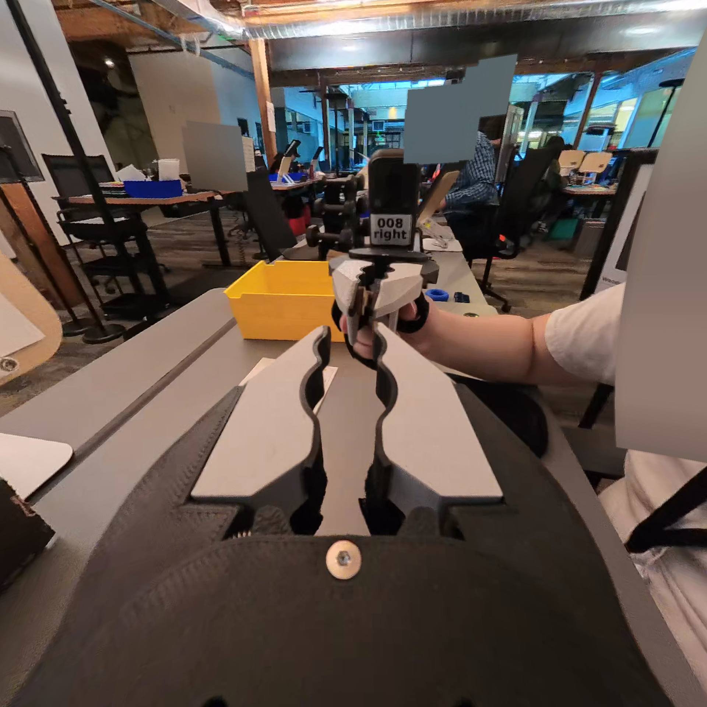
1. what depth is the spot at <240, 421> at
Somewhere near 3.2 inches.
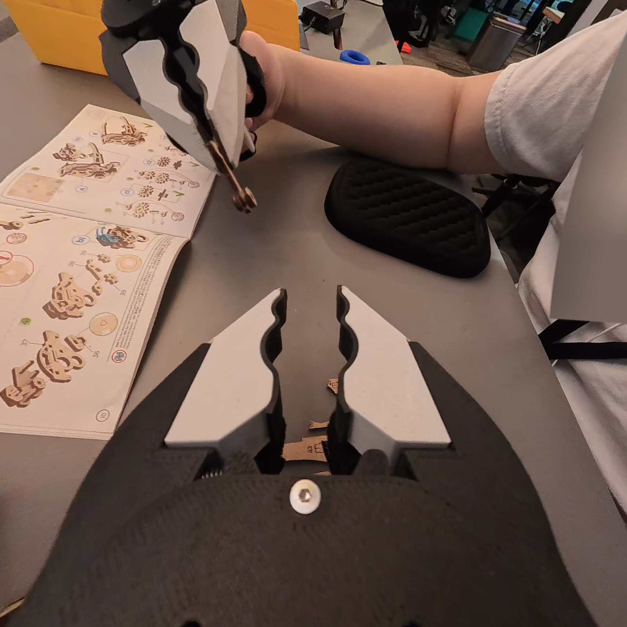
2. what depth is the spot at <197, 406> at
Somewhere near 2.8 inches.
